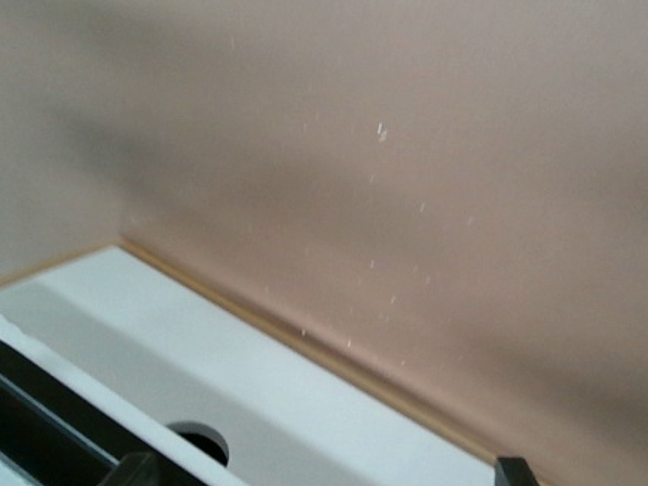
- I need to know which of point column 611, row 287 and point column 535, row 413 is farther from the camera.
- Point column 535, row 413
- Between point column 561, row 141 and point column 33, row 75, which is further from where the shot was taken?
- Point column 33, row 75
- Please tell me the depth of point column 430, row 361 as seen from the camera. I need it in inches.
- 12.4 inches
- Looking at this photo, what's the depth of point column 347, row 18 in inches?
- 10.9 inches
